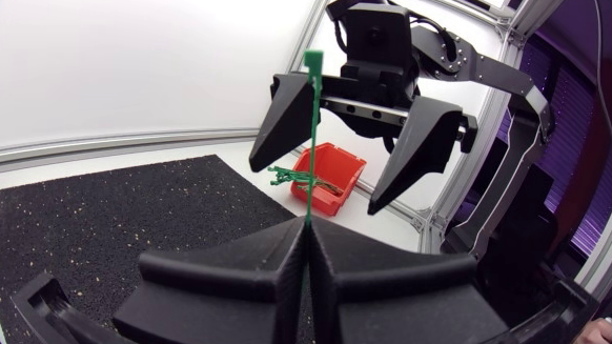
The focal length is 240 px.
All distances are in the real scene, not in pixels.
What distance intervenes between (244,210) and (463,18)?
89.5 cm

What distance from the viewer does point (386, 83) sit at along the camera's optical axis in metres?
0.150

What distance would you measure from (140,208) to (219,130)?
1.476ft

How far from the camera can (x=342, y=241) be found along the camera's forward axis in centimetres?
6.6

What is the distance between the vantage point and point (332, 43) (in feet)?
2.633

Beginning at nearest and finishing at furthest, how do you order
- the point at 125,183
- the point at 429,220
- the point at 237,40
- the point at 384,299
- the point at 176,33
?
1. the point at 384,299
2. the point at 125,183
3. the point at 176,33
4. the point at 237,40
5. the point at 429,220

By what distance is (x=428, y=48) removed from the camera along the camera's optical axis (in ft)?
0.621

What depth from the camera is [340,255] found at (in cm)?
5.5

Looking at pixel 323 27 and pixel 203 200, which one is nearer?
pixel 203 200

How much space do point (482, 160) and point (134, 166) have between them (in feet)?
3.068

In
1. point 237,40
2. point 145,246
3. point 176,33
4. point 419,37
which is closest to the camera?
point 419,37

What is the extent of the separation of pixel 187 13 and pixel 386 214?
829 millimetres

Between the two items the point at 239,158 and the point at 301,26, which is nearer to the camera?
the point at 239,158

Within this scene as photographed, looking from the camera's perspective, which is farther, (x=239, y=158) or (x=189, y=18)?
(x=239, y=158)

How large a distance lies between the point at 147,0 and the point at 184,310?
0.596m

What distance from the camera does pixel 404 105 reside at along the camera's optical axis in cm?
15.5

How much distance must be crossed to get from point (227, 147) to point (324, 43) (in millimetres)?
533

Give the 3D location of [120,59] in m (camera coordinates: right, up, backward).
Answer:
(-0.416, 0.241, -0.367)

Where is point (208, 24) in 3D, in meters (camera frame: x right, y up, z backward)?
(-0.263, 0.390, -0.512)

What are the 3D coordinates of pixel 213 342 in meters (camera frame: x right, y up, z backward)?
(-0.015, -0.028, -0.030)

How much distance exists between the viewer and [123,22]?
32.1 centimetres

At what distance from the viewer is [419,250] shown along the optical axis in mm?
589

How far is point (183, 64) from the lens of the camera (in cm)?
52.4
